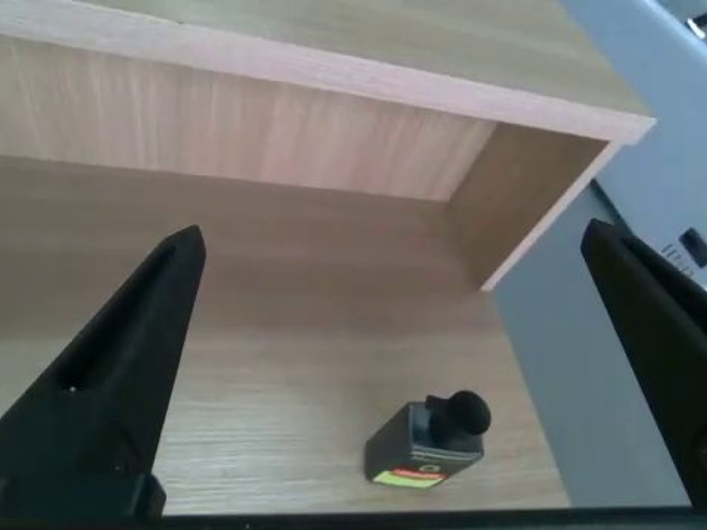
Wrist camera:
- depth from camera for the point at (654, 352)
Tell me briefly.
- Depth: 9.4 cm.
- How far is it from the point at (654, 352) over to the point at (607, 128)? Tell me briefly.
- Roughly 36.2 cm.
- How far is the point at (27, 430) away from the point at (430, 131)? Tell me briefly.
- Roughly 51.6 cm in a straight line.
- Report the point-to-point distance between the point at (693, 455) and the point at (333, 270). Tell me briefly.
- 45.2 cm
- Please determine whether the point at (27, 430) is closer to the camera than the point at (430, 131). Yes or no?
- yes
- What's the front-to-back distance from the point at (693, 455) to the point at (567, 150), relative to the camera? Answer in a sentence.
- The point at (567, 150) sits 37.5 cm further back.
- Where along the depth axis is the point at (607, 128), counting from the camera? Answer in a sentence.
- The point at (607, 128) sits about 39.5 cm away.
